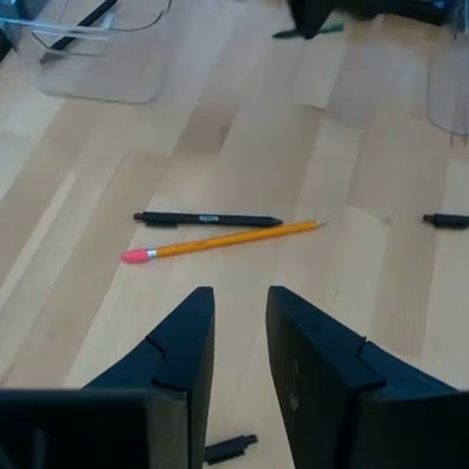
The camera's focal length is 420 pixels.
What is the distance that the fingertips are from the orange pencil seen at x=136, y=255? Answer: approx. 29.7cm
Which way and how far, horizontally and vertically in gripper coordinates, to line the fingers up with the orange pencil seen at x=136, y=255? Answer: 7.3cm to the left; 9.6cm down
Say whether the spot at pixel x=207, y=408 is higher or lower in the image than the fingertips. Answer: lower
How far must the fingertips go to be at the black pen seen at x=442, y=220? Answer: approx. 38.5cm
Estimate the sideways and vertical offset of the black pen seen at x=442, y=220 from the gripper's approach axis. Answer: 22.8cm to the right; 7.0cm down
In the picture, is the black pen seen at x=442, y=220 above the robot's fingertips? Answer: yes
